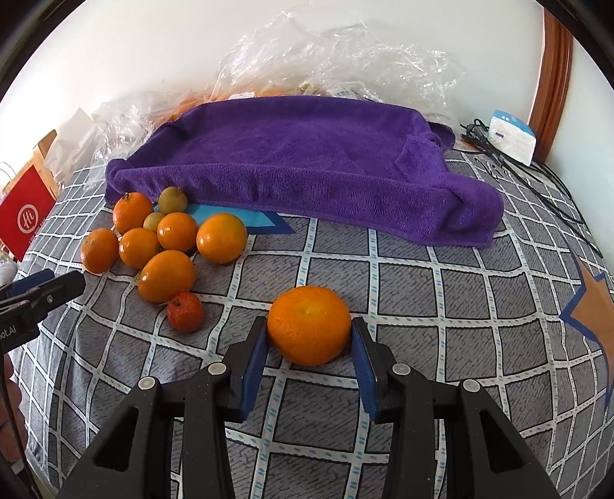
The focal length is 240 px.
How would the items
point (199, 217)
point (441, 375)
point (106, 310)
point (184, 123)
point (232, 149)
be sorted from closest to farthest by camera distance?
point (441, 375)
point (106, 310)
point (199, 217)
point (232, 149)
point (184, 123)

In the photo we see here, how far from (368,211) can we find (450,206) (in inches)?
2.30

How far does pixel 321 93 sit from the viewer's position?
0.308 meters

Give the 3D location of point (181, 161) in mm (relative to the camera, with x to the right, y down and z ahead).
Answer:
(-151, -108, 251)

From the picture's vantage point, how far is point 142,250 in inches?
5.73

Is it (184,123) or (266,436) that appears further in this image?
(184,123)

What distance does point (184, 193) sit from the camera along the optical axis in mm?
191

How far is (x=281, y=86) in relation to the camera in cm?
34.8

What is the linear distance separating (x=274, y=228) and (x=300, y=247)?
0.088ft

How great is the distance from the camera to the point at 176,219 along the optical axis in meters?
0.154

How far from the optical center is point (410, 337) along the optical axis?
11.7cm

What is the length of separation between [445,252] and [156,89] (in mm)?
660

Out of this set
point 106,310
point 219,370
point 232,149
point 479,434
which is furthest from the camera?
point 232,149

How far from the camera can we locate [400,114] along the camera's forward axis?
0.263 meters

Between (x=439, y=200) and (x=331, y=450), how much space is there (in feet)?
0.514

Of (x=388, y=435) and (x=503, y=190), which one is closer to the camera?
(x=388, y=435)

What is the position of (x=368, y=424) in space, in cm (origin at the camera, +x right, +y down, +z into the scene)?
(2.9, 8.1, 8.8)

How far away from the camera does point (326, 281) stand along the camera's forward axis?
142 millimetres

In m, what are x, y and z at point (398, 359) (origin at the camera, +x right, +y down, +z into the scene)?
(0.047, 0.056, 0.109)

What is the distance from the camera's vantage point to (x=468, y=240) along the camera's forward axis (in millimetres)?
154

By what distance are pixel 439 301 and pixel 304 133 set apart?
239mm

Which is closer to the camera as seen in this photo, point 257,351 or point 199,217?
point 257,351

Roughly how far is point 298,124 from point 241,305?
258mm
